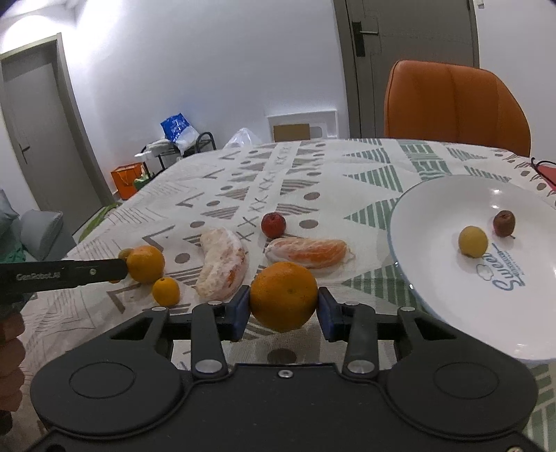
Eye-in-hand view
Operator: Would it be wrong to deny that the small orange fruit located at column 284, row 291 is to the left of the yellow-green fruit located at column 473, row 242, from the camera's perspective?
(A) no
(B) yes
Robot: (B)
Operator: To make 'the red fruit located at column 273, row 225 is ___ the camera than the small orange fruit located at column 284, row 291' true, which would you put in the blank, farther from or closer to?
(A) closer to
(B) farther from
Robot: (B)
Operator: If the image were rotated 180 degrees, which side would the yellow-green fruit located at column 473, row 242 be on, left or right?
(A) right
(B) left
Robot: (B)
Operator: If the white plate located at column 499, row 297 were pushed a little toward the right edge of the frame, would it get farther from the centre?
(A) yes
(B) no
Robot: (A)
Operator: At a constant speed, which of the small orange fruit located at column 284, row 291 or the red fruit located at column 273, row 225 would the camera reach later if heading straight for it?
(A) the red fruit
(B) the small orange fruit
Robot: (A)
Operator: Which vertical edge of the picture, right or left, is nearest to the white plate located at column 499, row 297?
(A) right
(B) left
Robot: (A)
